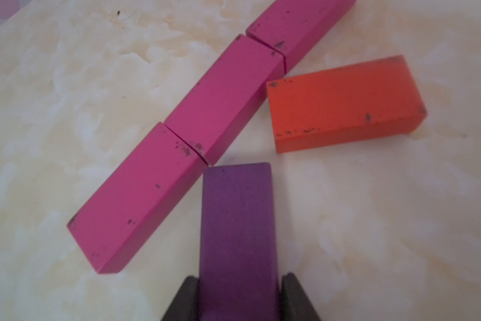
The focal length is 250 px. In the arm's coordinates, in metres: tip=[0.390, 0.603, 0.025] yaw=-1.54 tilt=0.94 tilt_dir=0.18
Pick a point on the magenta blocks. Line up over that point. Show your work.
Magenta blocks: at (214, 107)
Where the gripper would land: (238, 290)
Gap right in the image ≈ -0.010 m
Gap up in the image ≈ 0.072 m
Image right, in the arm's axes = (cos(yaw), sin(yaw)) = (cos(-1.54), sin(-1.54)) = (0.031, -1.000)
Image up, in the arm's axes = (-sin(yaw), cos(yaw)) = (1.000, 0.031)
Move = gap right × image right + gap up × image up = -0.010 × (0.031, -1.000) + 0.072 × (1.000, 0.031) = (0.072, 0.012) m
Goal = tip + move = (0.390, 0.603) + (0.072, 0.012) = (0.462, 0.615) m
Distance to move = √(0.072² + 0.012²) = 0.073 m
Lined up already (within 0.02 m)? 0.073 ≥ 0.02, so no
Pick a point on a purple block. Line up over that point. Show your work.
Purple block: at (236, 233)
Where the gripper would land: (238, 290)
Gap right in the image ≈ 0.002 m
Gap up in the image ≈ 0.018 m
Image right, in the arm's axes = (cos(yaw), sin(yaw)) = (cos(-1.54), sin(-1.54)) = (0.031, -1.000)
Image up, in the arm's axes = (-sin(yaw), cos(yaw)) = (1.000, 0.031)
Move = gap right × image right + gap up × image up = 0.002 × (0.031, -1.000) + 0.018 × (1.000, 0.031) = (0.018, -0.001) m
Goal = tip + move = (0.390, 0.603) + (0.018, -0.001) = (0.408, 0.602) m
Distance to move = √(0.018² + (-0.001)²) = 0.018 m
Lined up already (within 0.02 m)? 0.018 < 0.02, so yes
